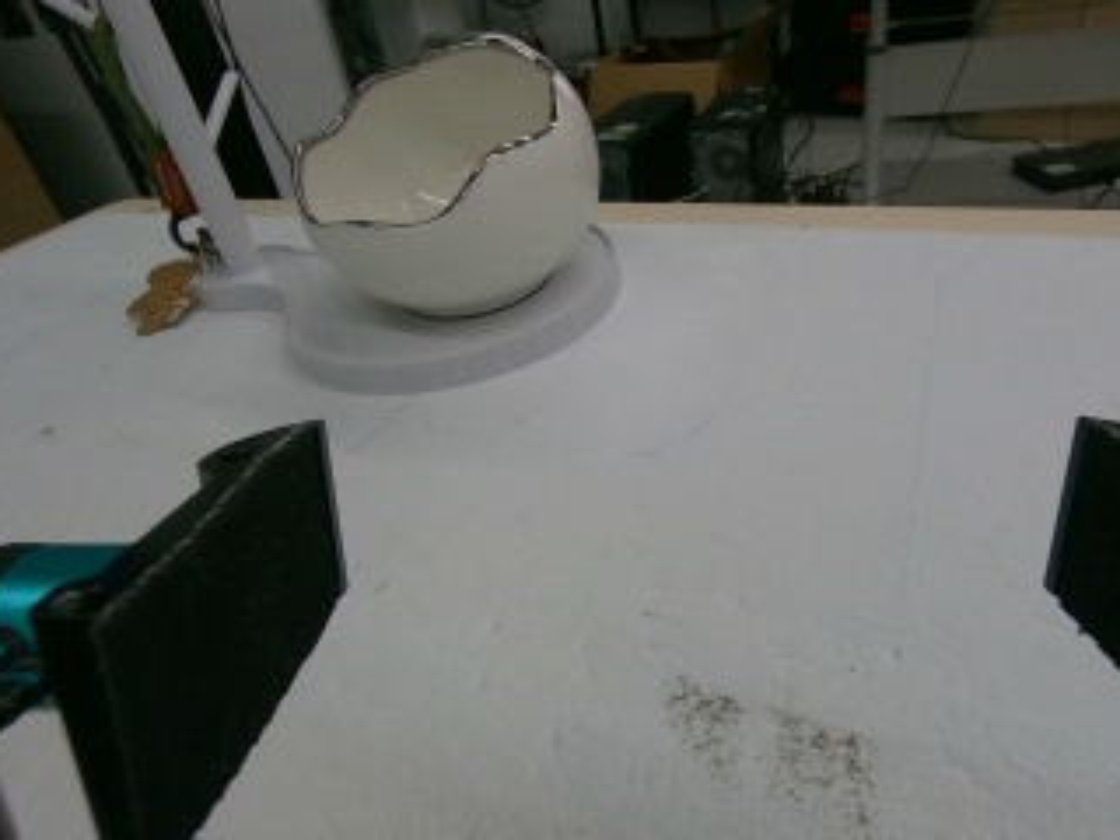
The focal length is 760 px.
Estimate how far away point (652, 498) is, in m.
0.25
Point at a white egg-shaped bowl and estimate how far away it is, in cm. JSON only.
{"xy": [425, 138], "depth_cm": 37.7}
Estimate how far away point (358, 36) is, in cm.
244.3
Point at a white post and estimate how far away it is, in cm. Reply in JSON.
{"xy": [152, 64], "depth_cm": 37.0}
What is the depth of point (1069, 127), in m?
2.06
